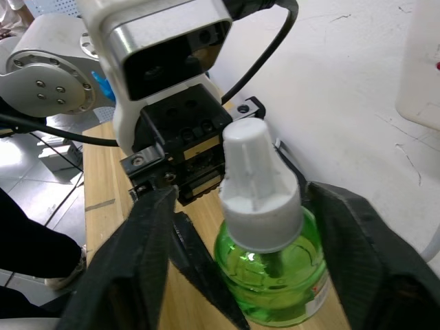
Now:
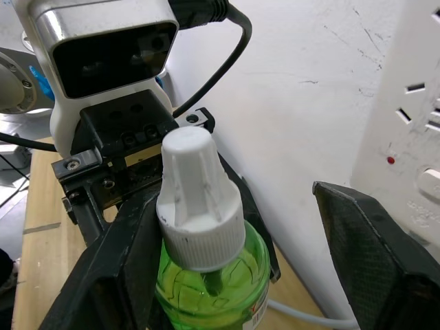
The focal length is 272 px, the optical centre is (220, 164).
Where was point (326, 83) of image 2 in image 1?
[360, 13]
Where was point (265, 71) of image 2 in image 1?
hidden
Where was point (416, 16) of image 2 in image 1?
out of view
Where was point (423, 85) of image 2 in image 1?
out of view
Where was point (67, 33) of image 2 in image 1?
moved
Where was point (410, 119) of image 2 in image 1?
out of view
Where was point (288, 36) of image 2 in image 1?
out of view
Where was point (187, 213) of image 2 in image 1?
moved
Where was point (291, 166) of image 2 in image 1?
[330, 115]
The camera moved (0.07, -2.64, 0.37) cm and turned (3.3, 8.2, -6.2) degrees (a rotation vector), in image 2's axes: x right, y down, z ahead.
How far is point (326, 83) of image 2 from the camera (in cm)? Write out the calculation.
In image 1: (360, 13)
Lens distortion: small
Without the rotation = (360, 13) rotated by (-3.3, -8.2, 6.2) degrees = (324, 54)
Parallax in y = 54 - 83 = -29 px
Pixels from centre = 54 - 164 = -110 px
Depth = (focal length * move down - pixels from centre * move ahead) / parallax = (272 * (-2.64) - (-110) * 0.37) / (-29) = (-718.08 - (-40.7)) / (-29) = -677.38 / (-29) = 23.4 cm
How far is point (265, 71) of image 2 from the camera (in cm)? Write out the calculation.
In image 1: hidden, so can't triangulate
Depth by eye ≈ 30.3 cm
